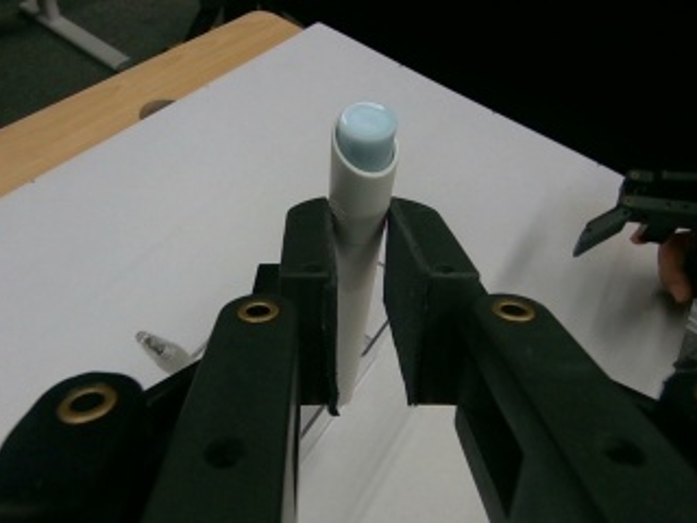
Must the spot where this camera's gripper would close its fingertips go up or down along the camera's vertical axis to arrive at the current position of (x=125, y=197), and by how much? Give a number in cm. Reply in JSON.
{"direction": "up", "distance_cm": 5.6}

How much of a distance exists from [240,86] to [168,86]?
0.269ft

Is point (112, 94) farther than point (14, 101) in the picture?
No

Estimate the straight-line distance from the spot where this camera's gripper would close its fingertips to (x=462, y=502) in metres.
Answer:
0.244

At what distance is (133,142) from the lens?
42.8cm

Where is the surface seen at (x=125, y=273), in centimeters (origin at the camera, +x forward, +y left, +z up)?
(34.7, 16.8, -0.9)

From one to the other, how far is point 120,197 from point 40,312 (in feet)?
0.384

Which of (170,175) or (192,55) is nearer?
(170,175)

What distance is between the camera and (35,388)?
0.288 metres

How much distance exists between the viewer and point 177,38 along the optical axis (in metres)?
1.686

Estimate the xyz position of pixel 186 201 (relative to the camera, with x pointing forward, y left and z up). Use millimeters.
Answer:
(399, 139, 51)

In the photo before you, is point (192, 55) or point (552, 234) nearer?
point (552, 234)

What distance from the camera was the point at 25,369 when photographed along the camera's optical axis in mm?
293

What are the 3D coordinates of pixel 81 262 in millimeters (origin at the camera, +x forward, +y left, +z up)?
(346, 201, -1)

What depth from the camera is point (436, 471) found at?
303 millimetres

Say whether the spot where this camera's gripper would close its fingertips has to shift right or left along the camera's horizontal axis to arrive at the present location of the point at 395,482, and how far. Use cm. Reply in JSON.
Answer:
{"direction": "right", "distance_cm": 2.4}

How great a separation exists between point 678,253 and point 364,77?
360 millimetres

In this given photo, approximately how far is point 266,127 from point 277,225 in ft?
0.422

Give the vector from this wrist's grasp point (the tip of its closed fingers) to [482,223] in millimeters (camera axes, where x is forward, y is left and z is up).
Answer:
(329, -118, 37)

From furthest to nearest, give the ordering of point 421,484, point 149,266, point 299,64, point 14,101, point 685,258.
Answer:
point 14,101
point 299,64
point 685,258
point 149,266
point 421,484

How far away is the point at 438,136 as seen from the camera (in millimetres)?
505

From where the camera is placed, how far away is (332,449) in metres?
0.299

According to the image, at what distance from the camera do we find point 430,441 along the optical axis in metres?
0.314

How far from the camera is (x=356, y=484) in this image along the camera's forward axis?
0.289 m

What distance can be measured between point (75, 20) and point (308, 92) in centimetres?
163.5

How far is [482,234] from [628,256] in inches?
5.49

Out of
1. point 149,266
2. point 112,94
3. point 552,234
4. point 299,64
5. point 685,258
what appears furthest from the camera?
point 299,64
